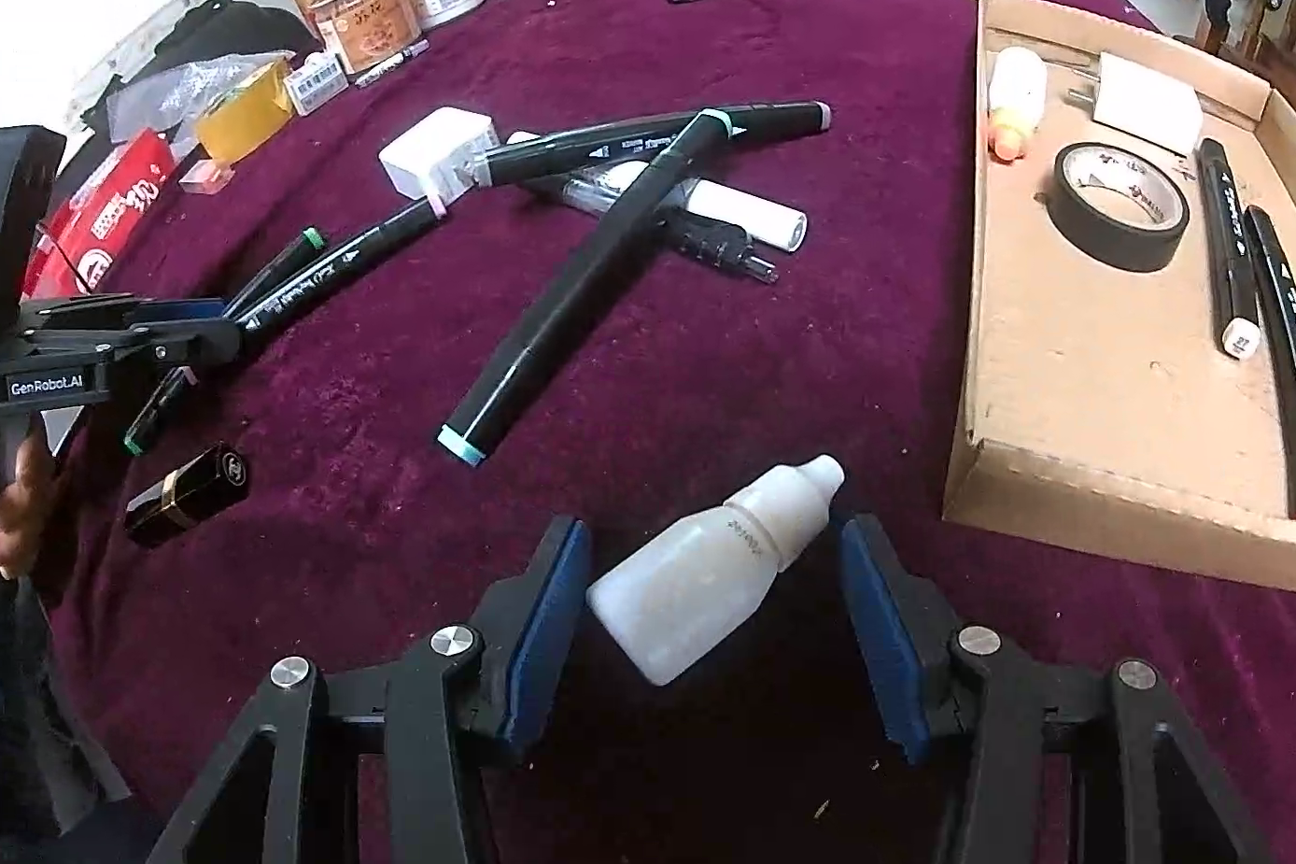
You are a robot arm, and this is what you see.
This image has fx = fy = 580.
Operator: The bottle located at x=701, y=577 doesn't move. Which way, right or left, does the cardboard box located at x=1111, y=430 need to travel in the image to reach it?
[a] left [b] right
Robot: a
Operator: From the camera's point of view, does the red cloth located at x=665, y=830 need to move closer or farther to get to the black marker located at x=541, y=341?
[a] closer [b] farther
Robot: b
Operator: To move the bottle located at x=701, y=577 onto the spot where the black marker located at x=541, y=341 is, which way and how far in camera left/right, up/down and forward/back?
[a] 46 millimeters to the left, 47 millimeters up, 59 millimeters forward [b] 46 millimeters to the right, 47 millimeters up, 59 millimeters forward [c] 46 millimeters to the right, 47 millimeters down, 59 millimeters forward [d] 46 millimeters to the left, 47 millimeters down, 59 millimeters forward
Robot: a
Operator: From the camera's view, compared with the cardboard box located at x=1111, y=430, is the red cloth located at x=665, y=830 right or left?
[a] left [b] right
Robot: a
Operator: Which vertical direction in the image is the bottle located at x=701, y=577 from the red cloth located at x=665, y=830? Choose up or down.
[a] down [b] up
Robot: b
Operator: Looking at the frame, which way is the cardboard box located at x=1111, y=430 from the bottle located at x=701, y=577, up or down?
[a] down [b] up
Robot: b
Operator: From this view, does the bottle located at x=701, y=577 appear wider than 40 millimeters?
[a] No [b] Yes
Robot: a
